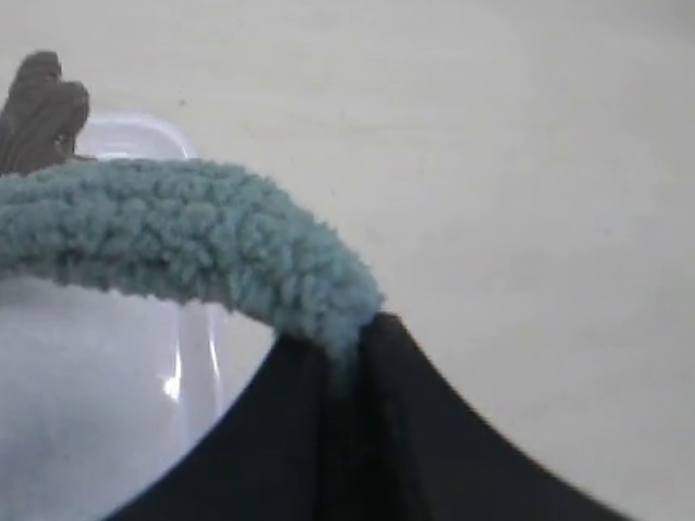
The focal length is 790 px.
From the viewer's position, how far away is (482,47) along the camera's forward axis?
514 millimetres

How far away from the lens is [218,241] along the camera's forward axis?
0.372 ft

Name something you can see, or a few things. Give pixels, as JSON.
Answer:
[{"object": "green scarf", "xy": [118, 231]}]

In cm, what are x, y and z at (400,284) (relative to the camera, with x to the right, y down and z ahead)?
(2.9, 1.3, 44.6)

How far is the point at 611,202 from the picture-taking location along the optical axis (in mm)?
542

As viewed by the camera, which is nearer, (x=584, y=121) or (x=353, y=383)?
(x=353, y=383)

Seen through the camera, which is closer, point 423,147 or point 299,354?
point 299,354

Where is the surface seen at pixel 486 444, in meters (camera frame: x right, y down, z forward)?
(0.014, 0.018, 0.081)

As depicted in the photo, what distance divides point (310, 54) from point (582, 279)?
0.734 feet

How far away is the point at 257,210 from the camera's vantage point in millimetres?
116

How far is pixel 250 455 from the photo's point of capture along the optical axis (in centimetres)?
7.9

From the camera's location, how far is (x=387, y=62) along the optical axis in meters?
0.473

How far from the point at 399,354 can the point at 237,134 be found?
327 millimetres

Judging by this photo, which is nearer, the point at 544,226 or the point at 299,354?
the point at 299,354

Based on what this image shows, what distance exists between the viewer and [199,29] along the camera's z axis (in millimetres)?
415

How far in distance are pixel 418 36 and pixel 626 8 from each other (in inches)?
7.91

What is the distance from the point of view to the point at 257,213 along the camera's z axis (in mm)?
116

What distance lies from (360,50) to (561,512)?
422 millimetres
